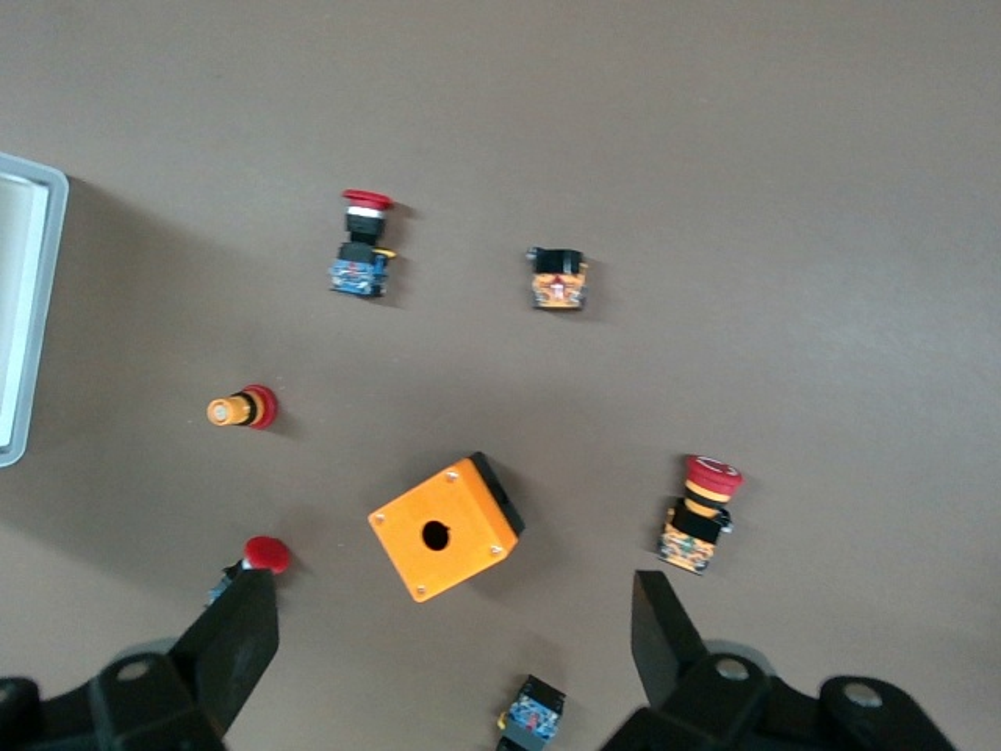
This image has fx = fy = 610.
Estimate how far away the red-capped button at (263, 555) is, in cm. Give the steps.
Real size ≈ 3.7 cm
Edges: (244, 555), (290, 555)
Apparent size = 290 − 244 = 46 px
Depth = focal length × real size ÷ apparent size = 610 × 3.7 ÷ 46 = 49.1 cm
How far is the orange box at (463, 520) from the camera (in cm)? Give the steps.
Real size ≈ 9.3 cm
Edges: (393, 561), (505, 496)
Apparent size = √((505 − 393)² + (561 − 496)²) = 129 px
Depth = focal length × real size ÷ apparent size = 610 × 9.3 ÷ 129 = 44.0 cm
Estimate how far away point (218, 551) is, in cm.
54.4
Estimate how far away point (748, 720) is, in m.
0.09
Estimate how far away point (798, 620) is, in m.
0.42
